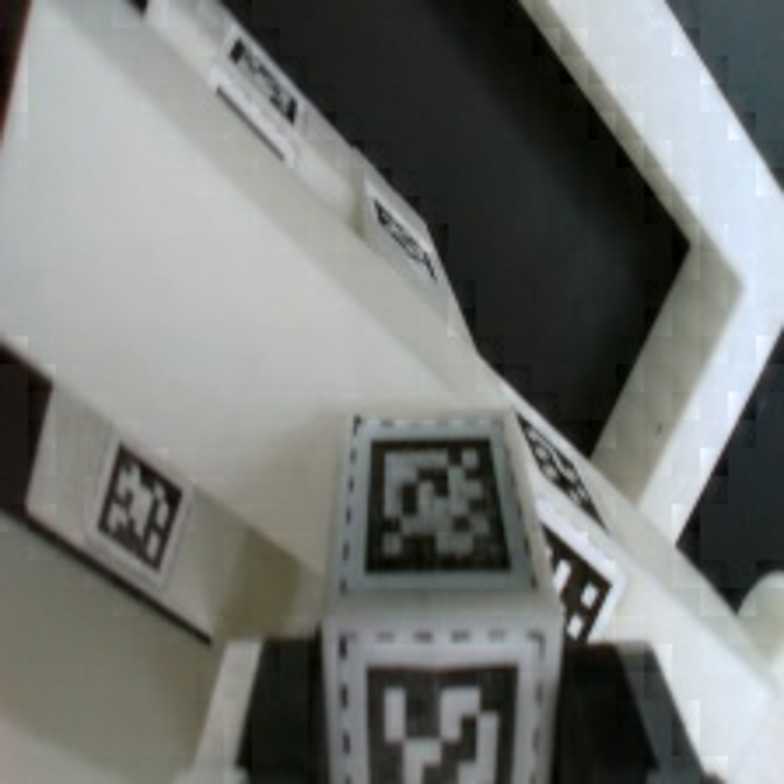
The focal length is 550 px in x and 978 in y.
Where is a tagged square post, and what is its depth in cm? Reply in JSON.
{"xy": [439, 596], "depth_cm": 6.9}
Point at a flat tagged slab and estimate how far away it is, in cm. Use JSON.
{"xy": [141, 386], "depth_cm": 9.2}
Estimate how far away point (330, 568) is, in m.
0.071
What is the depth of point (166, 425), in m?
0.094
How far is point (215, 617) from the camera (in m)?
0.181
